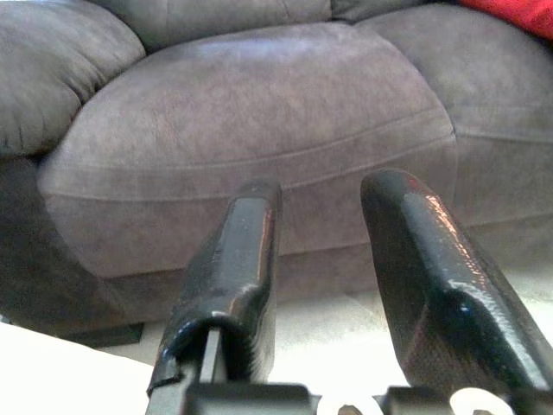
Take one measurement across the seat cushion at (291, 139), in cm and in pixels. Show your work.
Actual span ≈ 48.9 cm
Opposite edges: (39, 172), (448, 119)
Span in the image = √((448 - 39)² + (172 - 119)²) = 412 px
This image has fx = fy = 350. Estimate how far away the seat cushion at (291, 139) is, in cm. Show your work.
Depth = focal length × actual span / span in the image = 350 × 48.9 / 412 = 41.5 cm
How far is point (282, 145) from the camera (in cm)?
41.2
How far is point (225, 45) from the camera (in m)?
0.575
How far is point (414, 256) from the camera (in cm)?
6.4
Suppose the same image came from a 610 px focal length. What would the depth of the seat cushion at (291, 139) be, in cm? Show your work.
Depth = focal length × actual span / span in the image = 610 × 48.9 / 412 = 72.4 cm
